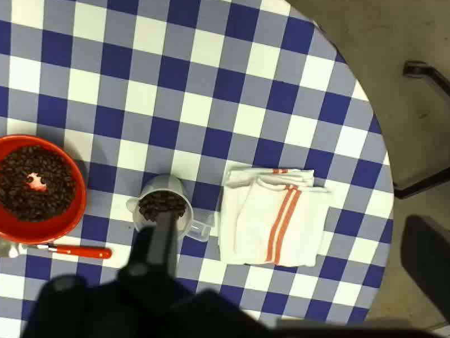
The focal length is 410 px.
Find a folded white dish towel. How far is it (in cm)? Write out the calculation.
Location: (275, 221)
Edge pixels: (219, 213), (324, 221)
Size in pixels = √((324 - 219)² + (221 - 213)²) = 105 px
Actual size ≈ 17.1 cm
Depth = focal length · actual size / size in pixels = 410 · 17.1 / 105 = 66.8 cm
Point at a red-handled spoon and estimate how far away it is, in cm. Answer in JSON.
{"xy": [75, 251], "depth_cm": 65.9}
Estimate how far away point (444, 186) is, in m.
1.537
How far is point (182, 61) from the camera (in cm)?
57.5
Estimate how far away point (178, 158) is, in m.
0.625
